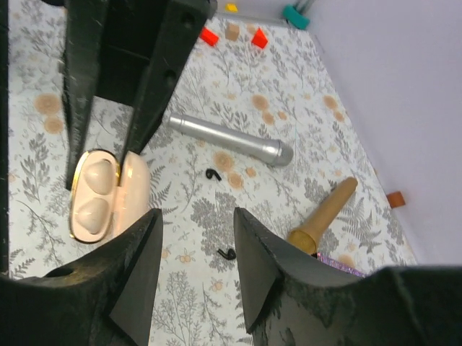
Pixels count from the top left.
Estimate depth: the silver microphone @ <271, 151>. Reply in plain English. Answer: The silver microphone @ <271, 151> is at a depth of 0.560 meters.
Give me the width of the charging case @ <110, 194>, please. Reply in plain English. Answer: The breadth of the charging case @ <110, 194> is about 0.041 meters.
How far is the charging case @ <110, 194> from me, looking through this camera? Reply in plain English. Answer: The distance from the camera to the charging case @ <110, 194> comes out to 0.172 meters.
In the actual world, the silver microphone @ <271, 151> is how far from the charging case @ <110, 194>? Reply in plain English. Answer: The vector from the silver microphone @ <271, 151> to the charging case @ <110, 194> has a length of 0.431 meters.
